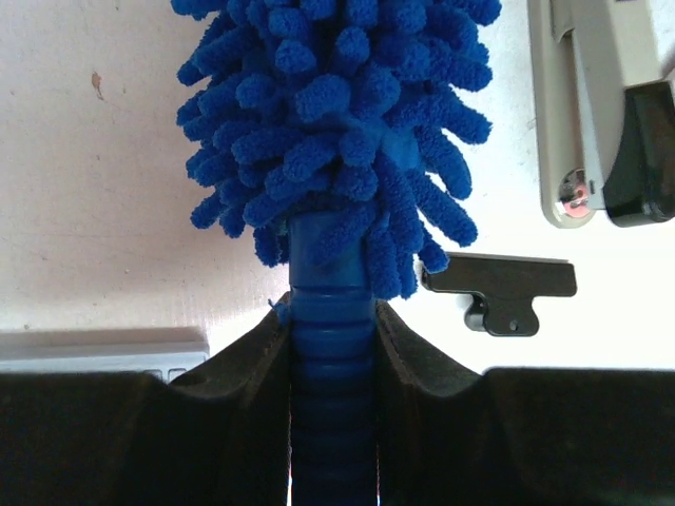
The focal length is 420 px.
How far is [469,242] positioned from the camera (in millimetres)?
110

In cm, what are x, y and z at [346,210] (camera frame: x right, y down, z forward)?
(0.2, -1.0, 10.2)

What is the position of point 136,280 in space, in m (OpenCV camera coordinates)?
(-0.093, 0.013, 0.191)

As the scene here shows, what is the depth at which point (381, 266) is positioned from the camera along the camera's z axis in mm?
106

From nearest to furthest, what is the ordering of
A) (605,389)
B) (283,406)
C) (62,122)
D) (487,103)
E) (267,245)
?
1. (605,389)
2. (283,406)
3. (267,245)
4. (62,122)
5. (487,103)

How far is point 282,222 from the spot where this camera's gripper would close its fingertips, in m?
0.05

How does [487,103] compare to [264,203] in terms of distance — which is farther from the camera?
[487,103]

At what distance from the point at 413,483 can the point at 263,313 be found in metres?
0.15

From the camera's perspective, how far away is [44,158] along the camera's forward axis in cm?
17.4

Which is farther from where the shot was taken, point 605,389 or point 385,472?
point 385,472

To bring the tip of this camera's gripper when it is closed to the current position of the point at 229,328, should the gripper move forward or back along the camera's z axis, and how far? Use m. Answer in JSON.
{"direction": "forward", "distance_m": 0.057}

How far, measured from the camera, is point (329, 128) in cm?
9.7

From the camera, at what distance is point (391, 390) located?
8.5 cm

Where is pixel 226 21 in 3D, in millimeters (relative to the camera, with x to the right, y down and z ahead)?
(-30, -63, 112)

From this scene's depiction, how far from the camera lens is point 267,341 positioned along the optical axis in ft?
0.32

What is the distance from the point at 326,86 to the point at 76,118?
5.47 inches

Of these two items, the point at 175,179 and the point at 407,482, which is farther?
the point at 175,179

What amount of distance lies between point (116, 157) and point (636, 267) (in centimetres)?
31.0

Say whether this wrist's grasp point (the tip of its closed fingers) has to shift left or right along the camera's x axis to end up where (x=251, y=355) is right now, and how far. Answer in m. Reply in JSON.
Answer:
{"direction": "left", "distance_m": 0.017}

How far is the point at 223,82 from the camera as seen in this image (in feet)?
0.35

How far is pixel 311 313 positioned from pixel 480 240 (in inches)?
6.14

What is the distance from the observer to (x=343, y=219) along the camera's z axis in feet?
0.33

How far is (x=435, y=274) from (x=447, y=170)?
12.0 cm

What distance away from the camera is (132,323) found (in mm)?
194

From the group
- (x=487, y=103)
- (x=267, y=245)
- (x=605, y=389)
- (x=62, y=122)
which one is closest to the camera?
(x=605, y=389)

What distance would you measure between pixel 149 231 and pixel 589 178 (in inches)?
8.83

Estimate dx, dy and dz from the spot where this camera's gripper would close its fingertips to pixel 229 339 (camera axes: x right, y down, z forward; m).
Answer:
(-0.052, 0.026, 0.058)
